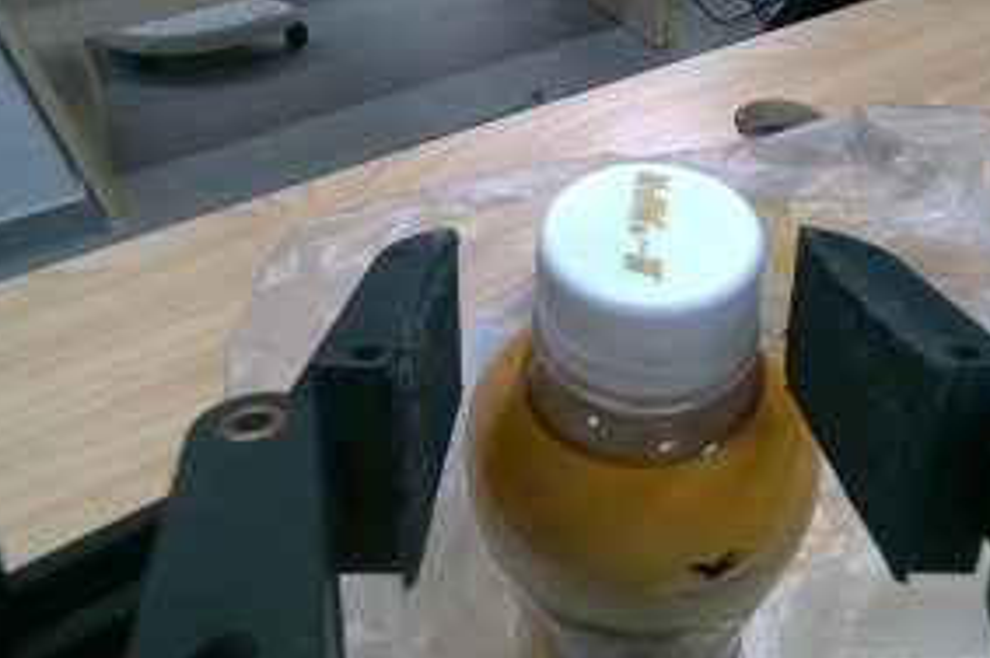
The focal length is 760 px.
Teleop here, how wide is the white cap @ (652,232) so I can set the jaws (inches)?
Something like 1.0 inches.
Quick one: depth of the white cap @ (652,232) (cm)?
The camera is 9.8 centimetres from the white cap @ (652,232).
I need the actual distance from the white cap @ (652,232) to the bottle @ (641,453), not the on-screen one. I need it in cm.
My estimate is 3.1 centimetres.
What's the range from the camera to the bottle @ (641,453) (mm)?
Close to 105 millimetres.
